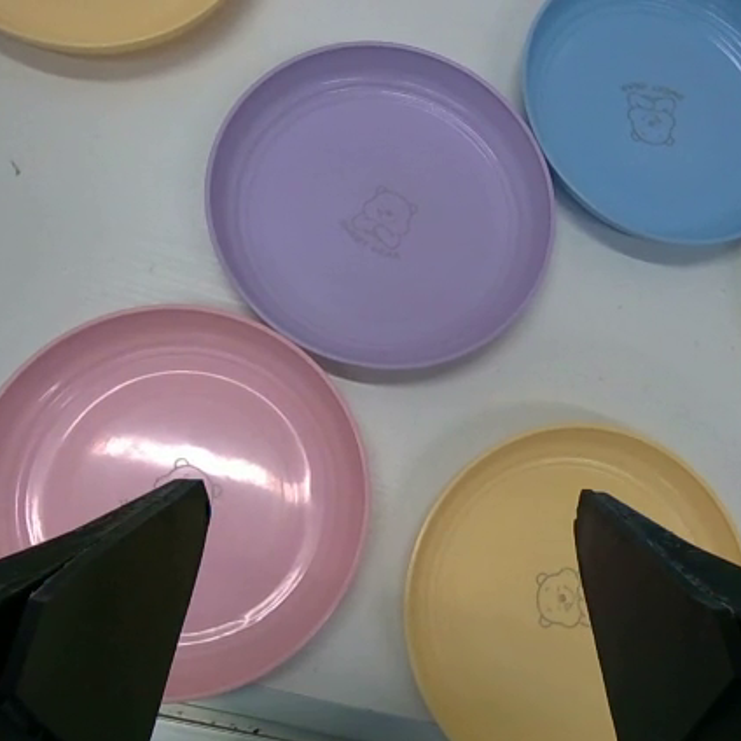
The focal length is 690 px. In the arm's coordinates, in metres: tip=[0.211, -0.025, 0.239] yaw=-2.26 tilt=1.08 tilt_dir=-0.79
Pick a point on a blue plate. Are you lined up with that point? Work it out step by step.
Blue plate: at (671, 105)
Going straight down, the gripper lands at: (332, 535)
Gap right in the image ≈ 0.218 m
Gap up in the image ≈ 0.284 m
Image right, in the arm's axes = (cos(yaw), sin(yaw)) = (cos(-2.26), sin(-2.26)) = (-0.636, -0.772)
Image up, in the arm's axes = (-sin(yaw), cos(yaw)) = (0.772, -0.636)
Move = gap right × image right + gap up × image up = 0.218 × (-0.636, -0.772) + 0.284 × (0.772, -0.636) = (0.081, -0.349) m
New position = tip + move = (0.211, -0.025) + (0.081, -0.349) = (0.292, -0.374) m
Length of the move = √(0.081² + (-0.349)²) = 0.358 m
Lined up (within 0.02 m)? 0.358 ≥ 0.02, so no
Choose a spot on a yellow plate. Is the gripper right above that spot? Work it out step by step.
Yellow plate: at (502, 650)
Going straight down, the gripper lands at: (332, 535)
Gap right in the image ≈ 0.096 m
Gap up in the image ≈ -0.062 m
Image right, in the arm's axes = (cos(yaw), sin(yaw)) = (cos(-2.26), sin(-2.26)) = (-0.636, -0.772)
Image up, in the arm's axes = (-sin(yaw), cos(yaw)) = (0.772, -0.636)
Move = gap right × image right + gap up × image up = 0.096 × (-0.636, -0.772) + (-0.062) × (0.772, -0.636) = (-0.109, -0.035) m
New position = tip + move = (0.211, -0.025) + (-0.109, -0.035) = (0.102, -0.060) m
Length of the move = √((-0.109)² + (-0.035)²) = 0.114 m
Lined up (within 0.02 m)? 0.114 ≥ 0.02, so no
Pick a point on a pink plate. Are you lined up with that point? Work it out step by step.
Pink plate: at (147, 397)
Going straight down, the gripper lands at: (332, 535)
Gap right in the image ≈ -0.099 m
Gap up in the image ≈ 0.071 m
Image right, in the arm's axes = (cos(yaw), sin(yaw)) = (cos(-2.26), sin(-2.26)) = (-0.636, -0.772)
Image up, in the arm's axes = (-sin(yaw), cos(yaw)) = (0.772, -0.636)
Move = gap right × image right + gap up × image up = -0.099 × (-0.636, -0.772) + 0.071 × (0.772, -0.636) = (0.118, 0.031) m
New position = tip + move = (0.211, -0.025) + (0.118, 0.031) = (0.329, 0.006) m
Length of the move = √(0.118² + 0.031²) = 0.122 m
Lined up (within 0.02 m)? 0.122 ≥ 0.02, so no
